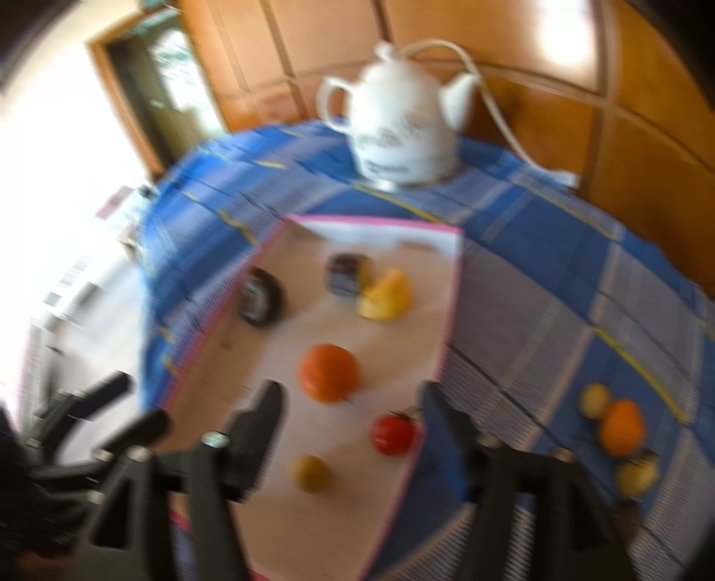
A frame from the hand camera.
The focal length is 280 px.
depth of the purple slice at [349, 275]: 21.2 centimetres
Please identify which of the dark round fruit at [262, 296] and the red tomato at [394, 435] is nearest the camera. The red tomato
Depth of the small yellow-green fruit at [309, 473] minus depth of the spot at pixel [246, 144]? -51.0 centimetres
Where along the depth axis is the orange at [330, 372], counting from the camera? 16.4 centimetres
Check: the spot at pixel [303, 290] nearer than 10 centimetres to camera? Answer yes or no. No
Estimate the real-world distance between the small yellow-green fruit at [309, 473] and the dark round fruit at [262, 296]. 14.1 centimetres
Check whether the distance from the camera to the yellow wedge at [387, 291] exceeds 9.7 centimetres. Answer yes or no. Yes
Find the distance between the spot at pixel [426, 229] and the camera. 23.4 centimetres
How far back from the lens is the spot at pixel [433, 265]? 23.8 centimetres
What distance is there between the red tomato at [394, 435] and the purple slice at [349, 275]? 12.2 centimetres
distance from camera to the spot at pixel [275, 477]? 16.0 centimetres
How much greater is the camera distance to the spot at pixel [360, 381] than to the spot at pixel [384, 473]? 4.2 centimetres
